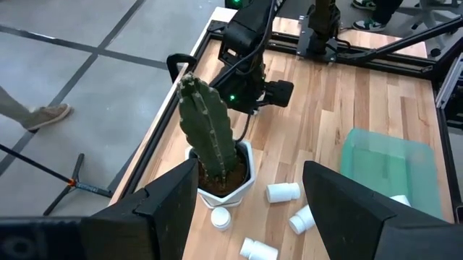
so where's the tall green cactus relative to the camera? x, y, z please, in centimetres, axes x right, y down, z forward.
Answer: (-3.6, -1.5, 30.0)
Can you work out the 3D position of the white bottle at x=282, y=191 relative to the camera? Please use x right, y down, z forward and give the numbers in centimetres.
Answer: (11.0, 13.3, 52.3)
